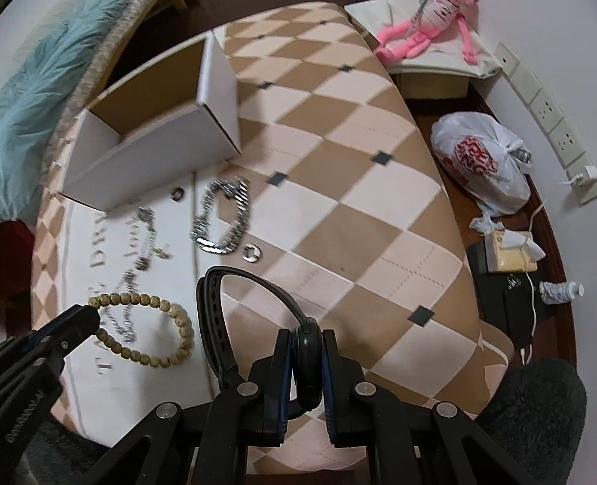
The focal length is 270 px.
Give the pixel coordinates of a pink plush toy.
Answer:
(428, 16)

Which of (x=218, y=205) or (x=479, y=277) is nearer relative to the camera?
(x=218, y=205)

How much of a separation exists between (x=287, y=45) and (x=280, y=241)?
246 millimetres

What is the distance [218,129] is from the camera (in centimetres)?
18.1

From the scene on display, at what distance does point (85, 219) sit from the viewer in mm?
251

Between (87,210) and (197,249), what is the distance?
0.647 ft

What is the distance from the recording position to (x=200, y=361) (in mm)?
179

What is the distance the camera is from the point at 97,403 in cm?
18.8

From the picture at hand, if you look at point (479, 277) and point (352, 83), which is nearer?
point (352, 83)

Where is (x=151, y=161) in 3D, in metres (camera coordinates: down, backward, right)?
(-0.071, -0.194, -0.124)

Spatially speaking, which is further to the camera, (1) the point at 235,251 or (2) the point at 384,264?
(1) the point at 235,251

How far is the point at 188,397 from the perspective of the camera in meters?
0.173

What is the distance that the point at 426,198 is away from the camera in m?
0.176

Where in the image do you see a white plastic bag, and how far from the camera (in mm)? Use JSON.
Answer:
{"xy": [479, 157], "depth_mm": 439}

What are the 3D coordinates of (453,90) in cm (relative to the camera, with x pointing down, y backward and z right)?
(-44.5, -56.5, 42.8)

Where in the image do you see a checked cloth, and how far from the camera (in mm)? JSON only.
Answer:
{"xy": [349, 172], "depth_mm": 193}

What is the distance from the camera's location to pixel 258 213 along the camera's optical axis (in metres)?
0.200

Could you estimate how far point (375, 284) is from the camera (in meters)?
0.169

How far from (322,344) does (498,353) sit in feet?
0.695

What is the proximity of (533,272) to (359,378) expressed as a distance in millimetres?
674

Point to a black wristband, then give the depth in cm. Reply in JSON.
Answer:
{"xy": [217, 316], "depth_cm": 13.8}
